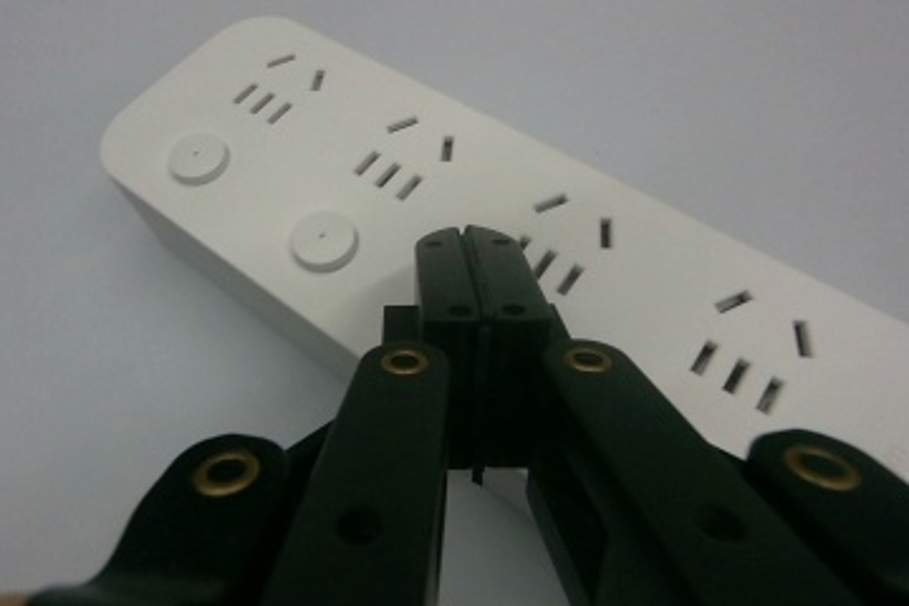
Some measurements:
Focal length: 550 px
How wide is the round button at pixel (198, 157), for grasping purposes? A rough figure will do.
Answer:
approximately 14 millimetres
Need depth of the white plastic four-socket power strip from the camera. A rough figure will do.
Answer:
approximately 131 millimetres
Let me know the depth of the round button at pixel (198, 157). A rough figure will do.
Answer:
approximately 131 millimetres
